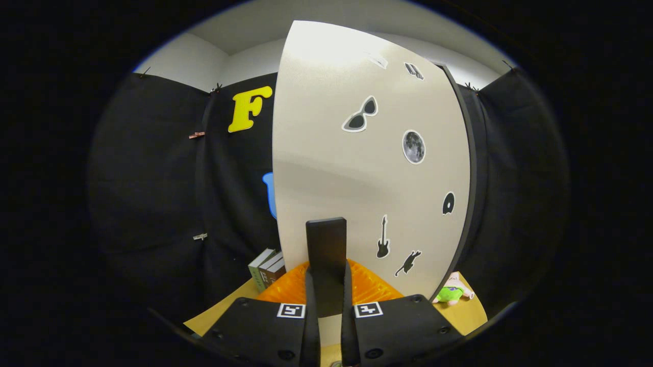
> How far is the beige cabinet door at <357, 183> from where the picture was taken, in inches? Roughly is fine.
6 in
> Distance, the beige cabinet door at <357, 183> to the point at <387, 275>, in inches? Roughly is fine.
5 in
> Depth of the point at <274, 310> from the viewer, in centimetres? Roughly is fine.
6 cm
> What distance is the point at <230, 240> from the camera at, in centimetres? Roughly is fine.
89 cm
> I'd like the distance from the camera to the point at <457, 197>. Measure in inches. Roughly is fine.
6 in
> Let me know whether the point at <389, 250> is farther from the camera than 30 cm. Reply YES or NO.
NO
